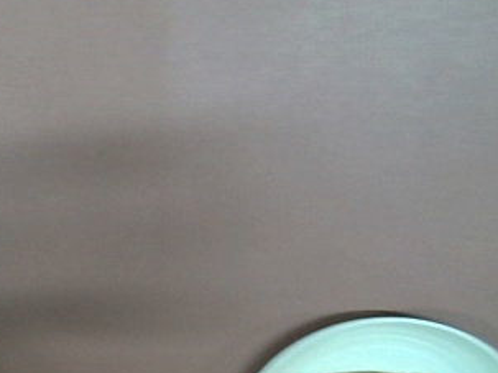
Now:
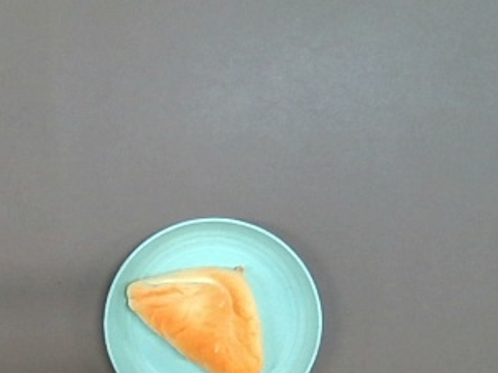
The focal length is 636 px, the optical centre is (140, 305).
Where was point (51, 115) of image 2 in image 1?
[168, 159]
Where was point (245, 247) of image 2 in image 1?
[436, 351]
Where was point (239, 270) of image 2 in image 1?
out of view
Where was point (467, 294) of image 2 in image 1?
out of view
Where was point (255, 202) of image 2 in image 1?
[456, 289]
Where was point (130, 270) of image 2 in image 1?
out of view
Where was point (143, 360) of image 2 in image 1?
out of view
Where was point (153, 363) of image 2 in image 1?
out of view
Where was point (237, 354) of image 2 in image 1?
out of view
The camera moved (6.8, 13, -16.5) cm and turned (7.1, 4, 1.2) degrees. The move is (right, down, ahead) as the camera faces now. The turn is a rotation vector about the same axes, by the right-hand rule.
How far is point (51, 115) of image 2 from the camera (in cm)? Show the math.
Same point in image 1: (168, 159)
Lens distortion: small
Corrected for the turn = (168, 159) rotated by (-7.1, -4, -1.2) degrees = (121, 240)
Disparity in y = 240 − 115 = 125 px
Pixels from centre = 240 − 305 = -65 px
Depth = (focal length × move down − pixels from centre × move ahead) ÷ disparity = (636 × 13 − (-65) × (-16.5)) ÷ 125 = (8268 − 1072.5) ÷ 125 = 7195.5 ÷ 125 = 57.6 cm
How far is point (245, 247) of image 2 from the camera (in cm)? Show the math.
Same point in image 1: (436, 351)
Lens distortion: small
Corrected for the turn = (436, 351) rotated by (-7.1, -4, -1.2) degrees = (389, 423)
Disparity in y = 423 − 247 = 176 px
Pixels from centre = 423 − 305 = 118 px
Depth = (focal length × move down − pixels from centre × move ahead) ÷ disparity = (636 × 13 − 118 × (-16.5)) ÷ 176 = (8268 − (-1947)) ÷ 176 = 10215 ÷ 176 = 58.0 cm
